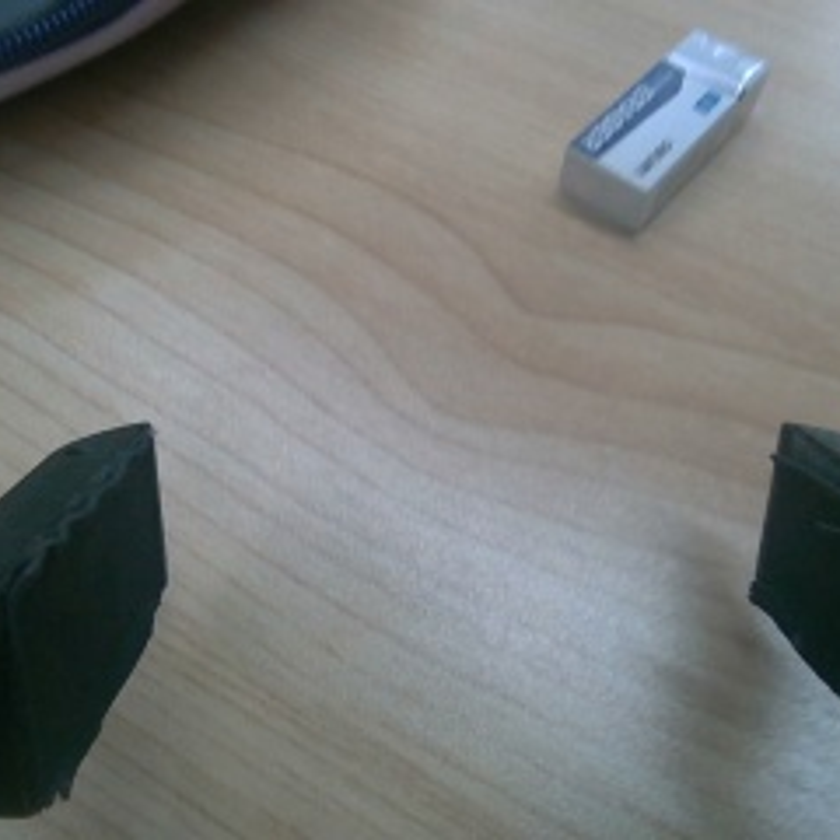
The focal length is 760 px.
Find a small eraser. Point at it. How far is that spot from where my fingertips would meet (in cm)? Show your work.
Where the fingertips would meet: pixel (453, 463), depth ≈ 11.2 cm
Small eraser: pixel (656, 134), depth ≈ 13.3 cm
Ahead = object depth - fingertip depth = 13.3 - 11.2 = 2.1 cm
Right of the fingertips ≈ 3.7 cm
Down from the fingertips ≈ -5.6 cm
Total distance = sqrt(ahead^2 + right^2 + down^2) = sqrt(2.1^2 + 3.7^2 + (-5.6)^2) = 7.0 cm
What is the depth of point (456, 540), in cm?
11.2
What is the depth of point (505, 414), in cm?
12.1
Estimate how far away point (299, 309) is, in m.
0.13
